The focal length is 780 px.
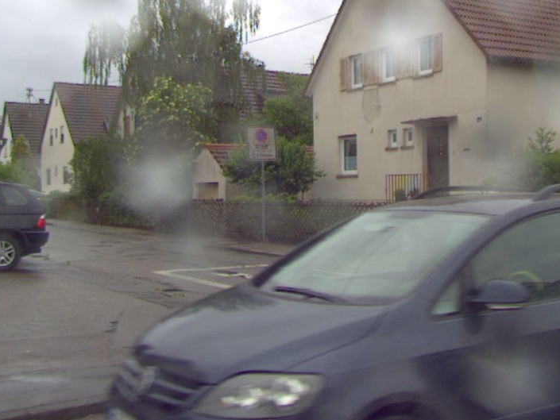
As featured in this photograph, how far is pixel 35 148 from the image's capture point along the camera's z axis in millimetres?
68275

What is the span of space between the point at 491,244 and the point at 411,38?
19.7m

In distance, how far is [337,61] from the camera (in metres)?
27.5

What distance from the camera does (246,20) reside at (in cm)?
3599

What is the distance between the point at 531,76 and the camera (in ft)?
75.1

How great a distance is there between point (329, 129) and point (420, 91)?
4867mm

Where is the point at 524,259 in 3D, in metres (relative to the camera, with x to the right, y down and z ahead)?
(1.26, 0.24, 4.06)

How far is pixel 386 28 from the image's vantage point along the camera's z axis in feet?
83.2

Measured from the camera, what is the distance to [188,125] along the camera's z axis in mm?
32469

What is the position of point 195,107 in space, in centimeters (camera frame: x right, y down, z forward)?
(-380, -439, 3461)

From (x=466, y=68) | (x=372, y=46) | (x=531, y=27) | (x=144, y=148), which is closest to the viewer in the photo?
(x=466, y=68)

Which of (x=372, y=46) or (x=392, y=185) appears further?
(x=372, y=46)

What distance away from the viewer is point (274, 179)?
26870mm

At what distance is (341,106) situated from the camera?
27476 millimetres

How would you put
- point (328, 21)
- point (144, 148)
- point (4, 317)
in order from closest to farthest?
point (4, 317) → point (328, 21) → point (144, 148)

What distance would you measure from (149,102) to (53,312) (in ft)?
76.6

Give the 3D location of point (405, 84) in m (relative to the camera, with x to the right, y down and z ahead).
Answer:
(3.96, -3.83, 24.66)

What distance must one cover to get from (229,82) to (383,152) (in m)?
13.4

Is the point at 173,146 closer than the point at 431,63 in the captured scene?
No

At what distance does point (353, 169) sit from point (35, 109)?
51113 millimetres

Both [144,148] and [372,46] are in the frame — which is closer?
[372,46]

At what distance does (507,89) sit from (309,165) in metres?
7.76

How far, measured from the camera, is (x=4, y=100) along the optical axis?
70.0 meters
